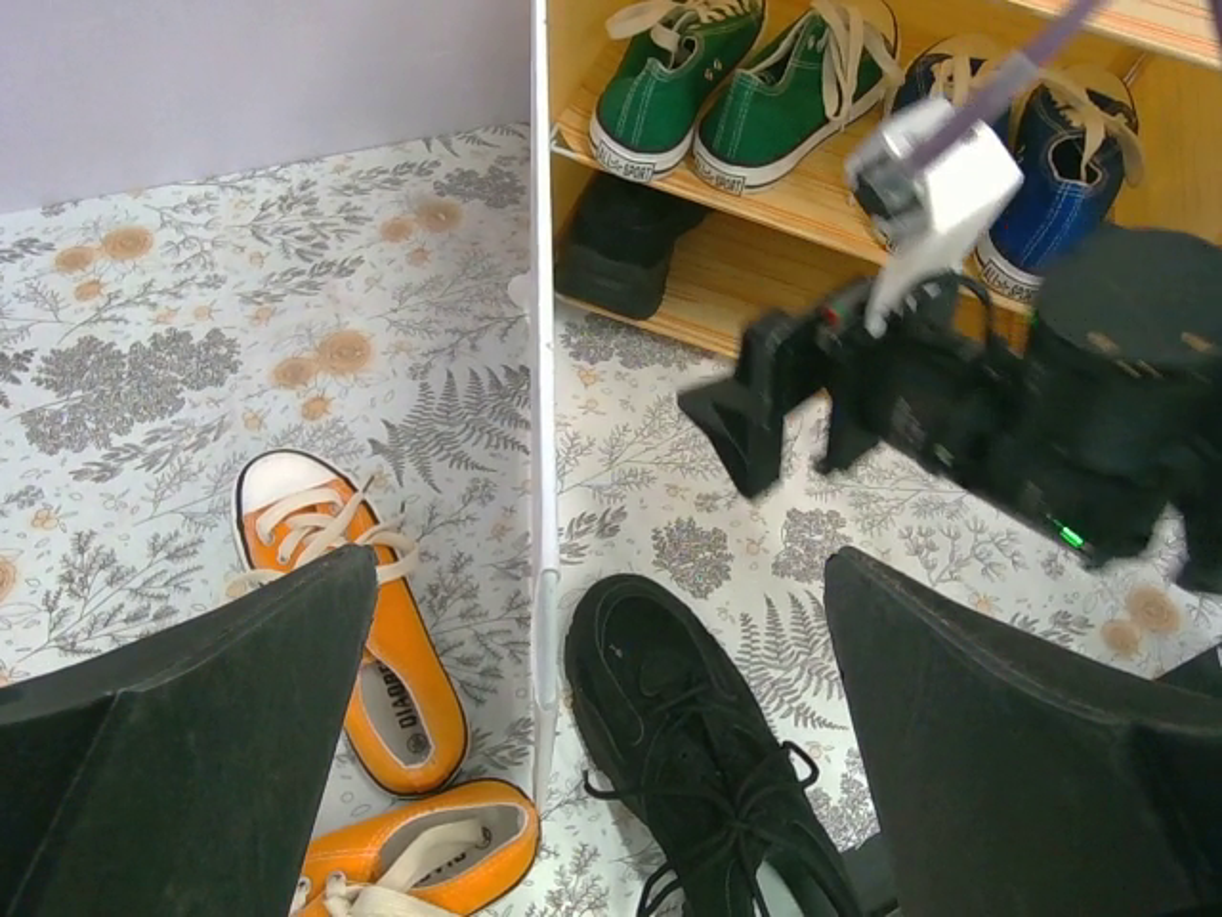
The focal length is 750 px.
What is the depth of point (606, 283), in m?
0.574
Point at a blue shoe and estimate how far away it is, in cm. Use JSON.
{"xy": [1075, 138], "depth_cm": 44.7}
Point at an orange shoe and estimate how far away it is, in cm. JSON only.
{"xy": [298, 507], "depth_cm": 46.7}
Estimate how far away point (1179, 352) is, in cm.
20.0
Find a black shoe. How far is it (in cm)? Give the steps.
Pixel: (613, 266)
Endpoints: (572, 225), (669, 265)
Apparent span = √((669 − 572)² + (265 − 225)²) = 105 px
Actual span ≈ 8.1 cm
Depth = focal length × actual span ÷ apparent span = 750 × 8.1 ÷ 105 = 57.9 cm
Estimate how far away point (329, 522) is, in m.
0.463
